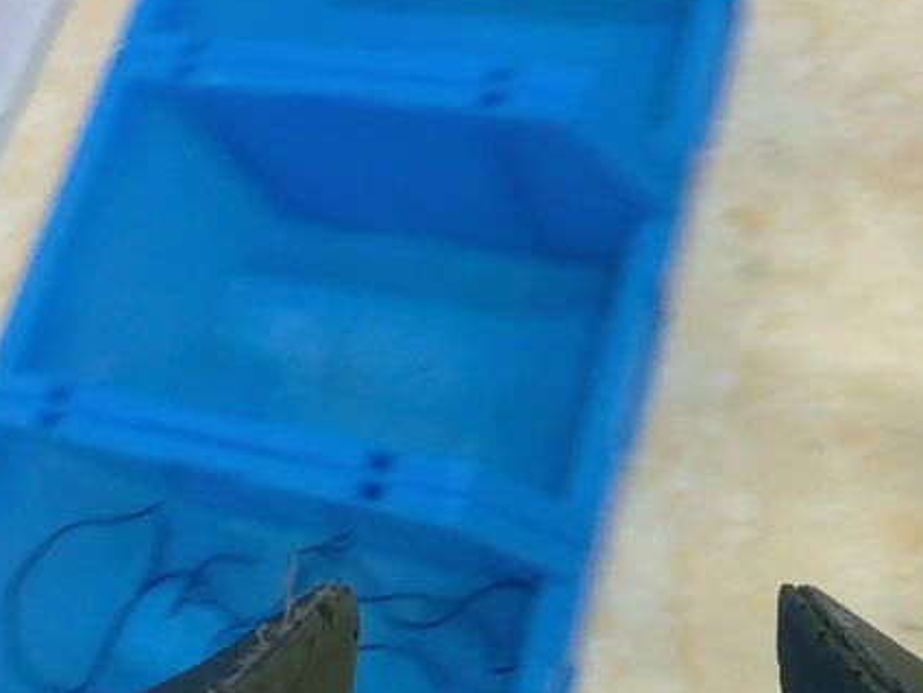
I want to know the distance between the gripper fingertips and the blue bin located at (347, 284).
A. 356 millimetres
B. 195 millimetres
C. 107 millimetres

A

